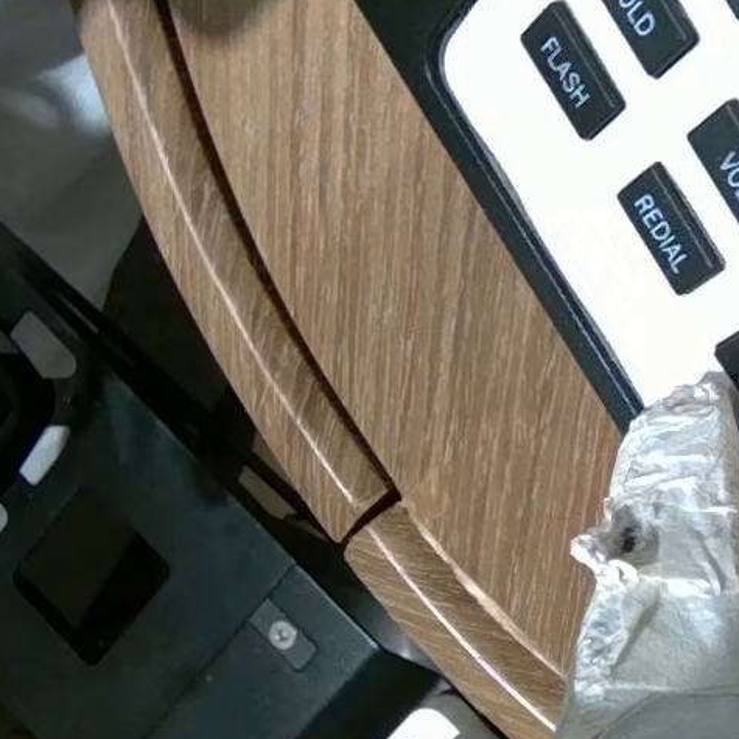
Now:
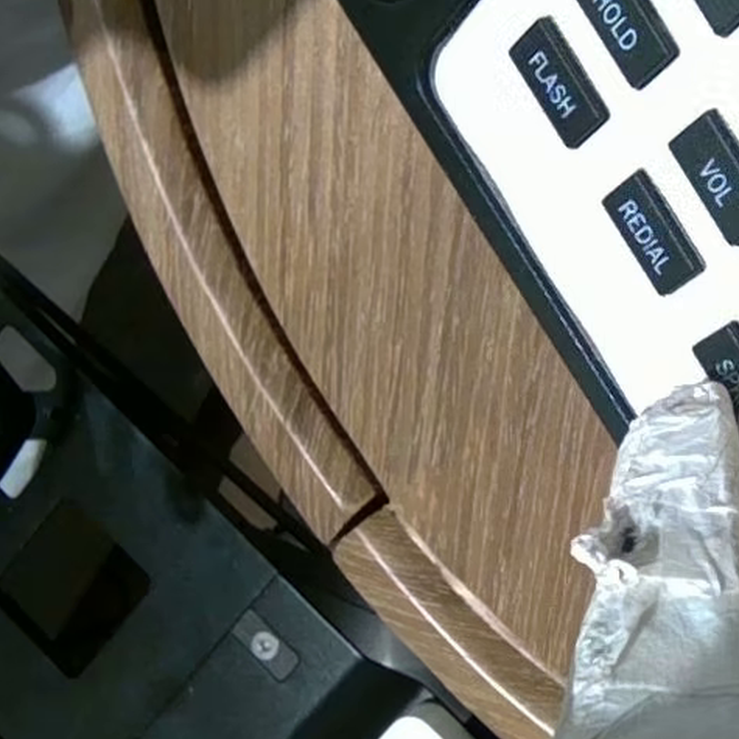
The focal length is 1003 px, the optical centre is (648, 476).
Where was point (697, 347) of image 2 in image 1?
[718, 349]
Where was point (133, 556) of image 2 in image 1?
[152, 544]
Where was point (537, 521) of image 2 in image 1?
[551, 522]
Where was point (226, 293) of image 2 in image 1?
[236, 284]
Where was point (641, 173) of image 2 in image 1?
[658, 166]
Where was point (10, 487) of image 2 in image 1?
[30, 474]
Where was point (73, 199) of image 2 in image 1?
[95, 184]
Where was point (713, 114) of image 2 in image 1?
[734, 104]
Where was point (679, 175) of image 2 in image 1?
[697, 168]
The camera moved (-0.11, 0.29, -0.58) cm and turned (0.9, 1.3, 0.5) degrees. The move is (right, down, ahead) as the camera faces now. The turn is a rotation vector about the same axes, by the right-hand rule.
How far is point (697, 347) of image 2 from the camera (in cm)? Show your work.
In image 1: (718, 349)
Lens distortion: small
Corrected for the turn = (718, 349) rotated by (-0.9, -1.3, -0.5) degrees = (694, 365)
Parallax in y = 365 - 347 = 18 px
Pixels from centre = 365 - 476 = -111 px
Depth = (focal length * move down - pixels from centre * move ahead) / parallax = (1003 * 0.29 - (-111) * (-0.58)) / 18 = (290.87 - 64.38) / 18 = 226.49 / 18 = 12.6 cm
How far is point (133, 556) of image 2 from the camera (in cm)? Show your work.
In image 1: (152, 544)
Lens distortion: small
Corrected for the turn = (152, 544) rotated by (-0.9, -1.3, -0.5) degrees = (123, 565)
Parallax in x = 123 - 133 = -10 px
Pixels from centre = 123 - 648 = -525 px
Depth = (focal length * move right - pixels from centre * move ahead) / parallax = (1003 * (-0.11) - (-525) * (-0.58)) / (-10) = (-110.33 - 304.5) / (-10) = -414.83 / (-10) = 41.5 cm
